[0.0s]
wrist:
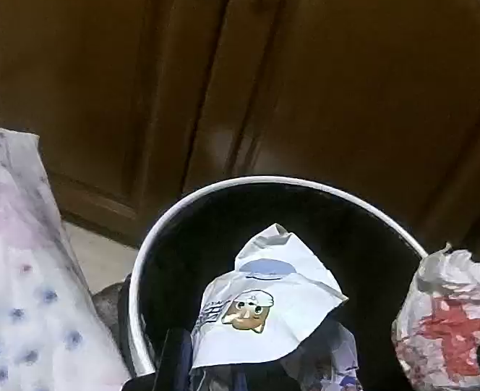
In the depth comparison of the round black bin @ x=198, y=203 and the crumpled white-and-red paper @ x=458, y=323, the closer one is the crumpled white-and-red paper.
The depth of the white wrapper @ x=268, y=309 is twelve centimetres.
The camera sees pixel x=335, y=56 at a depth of fifty-three centimetres.
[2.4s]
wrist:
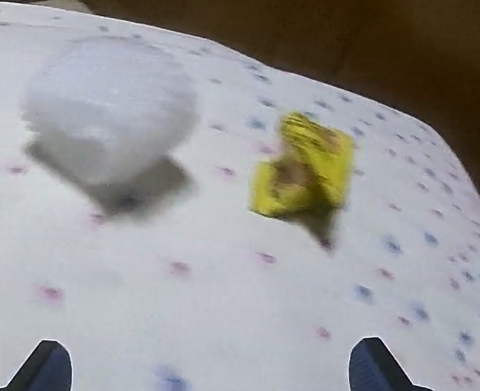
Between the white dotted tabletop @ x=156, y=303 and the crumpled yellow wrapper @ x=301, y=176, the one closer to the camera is the white dotted tabletop.
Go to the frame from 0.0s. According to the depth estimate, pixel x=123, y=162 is seventy-one centimetres from the camera.
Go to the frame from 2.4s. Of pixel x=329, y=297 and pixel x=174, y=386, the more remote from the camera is pixel x=329, y=297.
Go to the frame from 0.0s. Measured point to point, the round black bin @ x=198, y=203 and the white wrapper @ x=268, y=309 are fifteen centimetres apart.
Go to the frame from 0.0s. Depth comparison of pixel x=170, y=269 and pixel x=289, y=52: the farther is pixel x=289, y=52.
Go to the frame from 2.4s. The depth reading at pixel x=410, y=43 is seventy-one centimetres.
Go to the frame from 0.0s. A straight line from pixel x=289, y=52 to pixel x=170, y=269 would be thirty-eight centimetres long.
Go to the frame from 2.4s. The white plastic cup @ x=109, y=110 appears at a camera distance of eighteen centimetres.
